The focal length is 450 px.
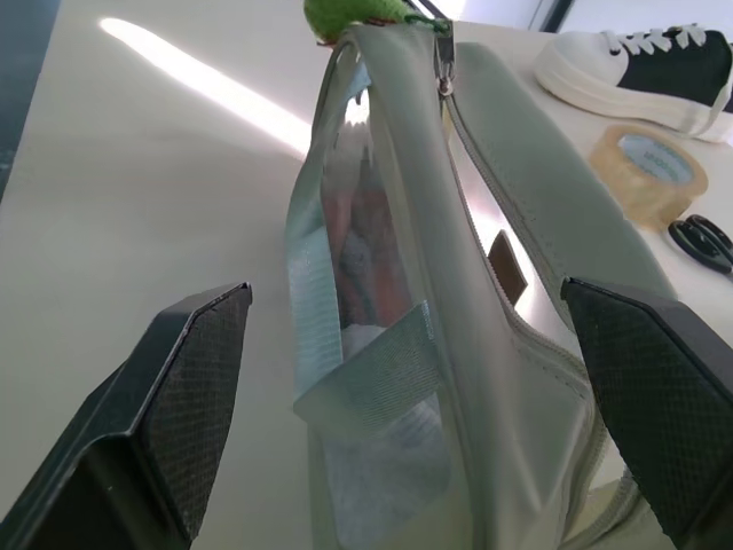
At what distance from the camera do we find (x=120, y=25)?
44.0cm

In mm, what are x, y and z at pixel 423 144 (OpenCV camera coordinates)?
(19, -40, 140)

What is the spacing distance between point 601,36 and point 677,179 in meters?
0.218

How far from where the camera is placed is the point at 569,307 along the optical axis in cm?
10.0

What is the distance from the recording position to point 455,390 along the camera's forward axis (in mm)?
94

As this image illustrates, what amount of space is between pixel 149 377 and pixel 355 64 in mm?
151

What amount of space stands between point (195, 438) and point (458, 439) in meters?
0.048

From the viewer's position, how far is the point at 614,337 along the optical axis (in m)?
0.082

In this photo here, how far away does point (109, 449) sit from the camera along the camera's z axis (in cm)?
5.5

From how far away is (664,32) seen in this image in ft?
1.673

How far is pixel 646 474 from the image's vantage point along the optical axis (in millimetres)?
72

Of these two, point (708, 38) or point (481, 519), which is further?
point (708, 38)

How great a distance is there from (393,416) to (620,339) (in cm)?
6.4

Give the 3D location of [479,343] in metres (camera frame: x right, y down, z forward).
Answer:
(0.027, 0.016, 0.103)

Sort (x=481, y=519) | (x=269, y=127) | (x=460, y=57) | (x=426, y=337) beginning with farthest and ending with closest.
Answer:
(x=269, y=127)
(x=460, y=57)
(x=426, y=337)
(x=481, y=519)

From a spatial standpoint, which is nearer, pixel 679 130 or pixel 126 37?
pixel 126 37

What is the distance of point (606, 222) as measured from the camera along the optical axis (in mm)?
125

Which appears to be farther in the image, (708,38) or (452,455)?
(708,38)

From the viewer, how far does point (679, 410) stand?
0.065 meters

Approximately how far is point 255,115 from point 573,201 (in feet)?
1.071

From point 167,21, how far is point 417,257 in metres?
0.478

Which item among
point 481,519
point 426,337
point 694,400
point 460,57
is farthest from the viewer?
point 460,57

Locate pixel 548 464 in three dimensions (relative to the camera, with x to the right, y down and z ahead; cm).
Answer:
(3.7, 3.8, 8.9)
